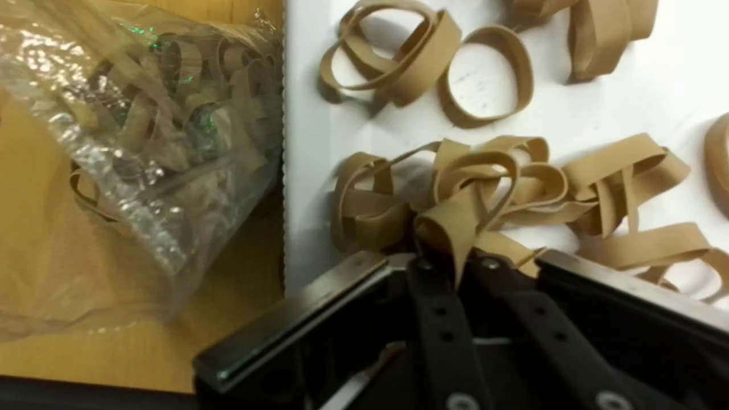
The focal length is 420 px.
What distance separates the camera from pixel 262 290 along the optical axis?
0.388 metres

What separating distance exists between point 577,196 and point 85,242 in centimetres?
40.6

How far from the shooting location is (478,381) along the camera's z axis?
74 mm

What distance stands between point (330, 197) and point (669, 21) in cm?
18.2

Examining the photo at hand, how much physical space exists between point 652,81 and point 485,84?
80 millimetres

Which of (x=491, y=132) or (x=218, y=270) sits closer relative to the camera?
(x=491, y=132)

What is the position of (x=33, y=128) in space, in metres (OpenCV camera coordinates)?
(-0.292, -0.068, 0.369)

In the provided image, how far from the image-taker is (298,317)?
101 mm

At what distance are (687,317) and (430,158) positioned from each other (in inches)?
5.10

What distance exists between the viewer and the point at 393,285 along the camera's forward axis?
125mm

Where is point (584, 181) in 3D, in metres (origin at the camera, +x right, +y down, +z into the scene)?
(0.096, -0.010, 0.182)

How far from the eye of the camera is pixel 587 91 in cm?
20.4

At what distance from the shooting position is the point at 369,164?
20.4 cm

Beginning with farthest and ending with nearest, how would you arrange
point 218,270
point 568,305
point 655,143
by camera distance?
point 218,270, point 655,143, point 568,305

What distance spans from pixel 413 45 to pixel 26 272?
1.364ft

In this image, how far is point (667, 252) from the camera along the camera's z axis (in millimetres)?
196

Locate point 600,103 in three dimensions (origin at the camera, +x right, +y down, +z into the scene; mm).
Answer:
(116, -50, 205)

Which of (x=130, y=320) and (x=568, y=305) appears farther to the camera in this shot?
(x=130, y=320)

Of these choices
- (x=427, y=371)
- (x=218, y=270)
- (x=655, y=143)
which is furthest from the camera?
(x=218, y=270)

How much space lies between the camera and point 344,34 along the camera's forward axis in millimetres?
195

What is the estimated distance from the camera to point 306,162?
0.683ft

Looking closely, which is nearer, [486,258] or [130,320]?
[486,258]
